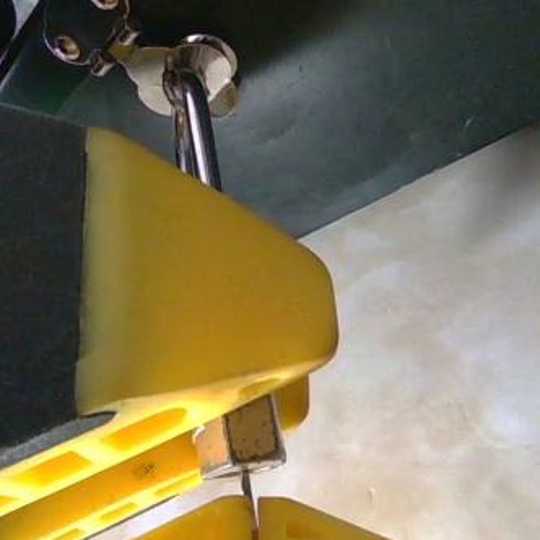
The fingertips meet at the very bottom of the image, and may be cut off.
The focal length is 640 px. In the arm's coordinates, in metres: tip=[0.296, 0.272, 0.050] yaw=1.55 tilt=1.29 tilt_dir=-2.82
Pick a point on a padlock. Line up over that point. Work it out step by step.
Padlock: pixel (244, 438)
Where the gripper would land: (251, 531)
Gap right in the picture ≈ 0.011 m
Gap up in the picture ≈ 0.008 m
Picture right, in the arm's axes = (cos(yaw), sin(yaw)) = (cos(1.55), sin(1.55)) = (0.021, 1.000)
Picture up, in the arm's axes = (-sin(yaw), cos(yaw)) = (-1.000, 0.021)
Move = gap right · picture right + gap up · picture up = 0.011 · (0.021, 1.000) + 0.008 · (-1.000, 0.021) = (-0.008, 0.011) m
Goal = tip + move = (0.296, 0.272) + (-0.008, 0.011) = (0.288, 0.283) m
Length of the move = √((-0.008)² + 0.011²) = 0.014 m
Lined up to begin with (within 0.02 m)? 0.014 < 0.02, so yes
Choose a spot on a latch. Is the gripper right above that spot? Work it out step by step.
Latch: pixel (195, 64)
Where the gripper would land: (251, 531)
Gap right in the picture ≈ 0.010 m, ignoring height (the point only appears left of the landing spot because of the viewpoint)
Gap up in the picture ≈ 0.087 m
Picture right, in the arm's axes = (cos(yaw), sin(yaw)) = (cos(1.55), sin(1.55)) = (0.021, 1.000)
Picture up, in the arm's axes = (-sin(yaw), cos(yaw)) = (-1.000, 0.021)
Move = gap right · picture right + gap up · picture up = 0.010 · (0.021, 1.000) + 0.087 · (-1.000, 0.021) = (-0.087, 0.012) m
Goal = tip + move = (0.296, 0.272) + (-0.087, 0.012) = (0.209, 0.284) m
Length of the move = √((-0.087)² + 0.012²) = 0.088 m
Lined up (within 0.02 m)? 0.088 ≥ 0.02, so no
